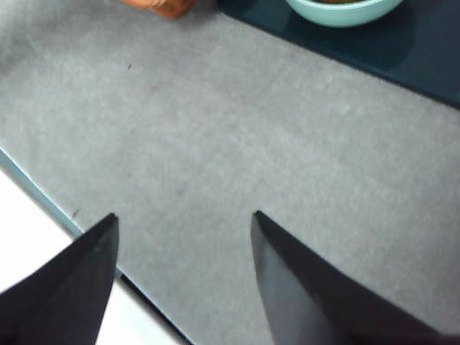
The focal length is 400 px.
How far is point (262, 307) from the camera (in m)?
0.290
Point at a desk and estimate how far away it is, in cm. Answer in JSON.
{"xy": [247, 140], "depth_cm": 34.4}
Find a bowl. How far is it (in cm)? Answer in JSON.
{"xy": [355, 12], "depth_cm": 30.5}
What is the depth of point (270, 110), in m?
0.349
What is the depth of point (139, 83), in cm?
40.9
